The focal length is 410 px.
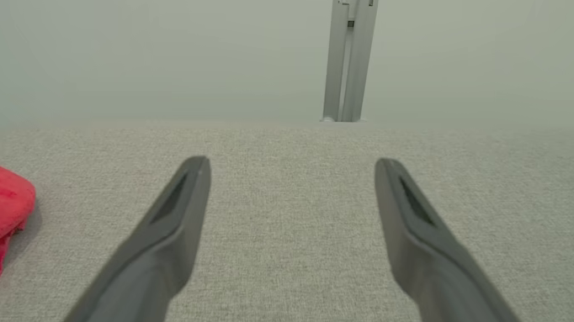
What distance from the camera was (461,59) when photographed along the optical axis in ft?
2.66

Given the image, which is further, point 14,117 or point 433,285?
point 14,117

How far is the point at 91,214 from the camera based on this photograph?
1.067 feet

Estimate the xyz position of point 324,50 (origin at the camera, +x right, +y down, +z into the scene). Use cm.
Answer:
(7.3, -21.7, 79.2)

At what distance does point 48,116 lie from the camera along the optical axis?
80.6 centimetres

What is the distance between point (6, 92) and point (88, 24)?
8.88 inches

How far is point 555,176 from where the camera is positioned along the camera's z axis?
410mm

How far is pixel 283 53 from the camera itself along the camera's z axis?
31.02 inches

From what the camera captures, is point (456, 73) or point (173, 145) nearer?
point (173, 145)

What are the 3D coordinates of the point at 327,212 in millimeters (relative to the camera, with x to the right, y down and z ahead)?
(33, 41, 336)

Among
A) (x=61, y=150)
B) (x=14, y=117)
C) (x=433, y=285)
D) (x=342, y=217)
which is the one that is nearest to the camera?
(x=433, y=285)

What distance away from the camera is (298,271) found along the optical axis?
0.28 meters

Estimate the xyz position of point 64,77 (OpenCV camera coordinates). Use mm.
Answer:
(-430, -162, 775)

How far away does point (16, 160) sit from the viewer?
1.322 ft

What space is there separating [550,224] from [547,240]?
2.4 centimetres

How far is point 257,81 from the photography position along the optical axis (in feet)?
2.67

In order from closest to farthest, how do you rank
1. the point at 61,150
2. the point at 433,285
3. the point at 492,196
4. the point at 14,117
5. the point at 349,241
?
the point at 433,285
the point at 349,241
the point at 492,196
the point at 61,150
the point at 14,117

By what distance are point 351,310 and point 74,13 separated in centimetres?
72.3

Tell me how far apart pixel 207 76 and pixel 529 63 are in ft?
2.13

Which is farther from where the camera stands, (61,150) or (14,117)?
(14,117)

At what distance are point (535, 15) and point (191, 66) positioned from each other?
0.67 meters

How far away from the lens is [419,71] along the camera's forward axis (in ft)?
2.68

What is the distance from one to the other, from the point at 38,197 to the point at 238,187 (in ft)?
0.56
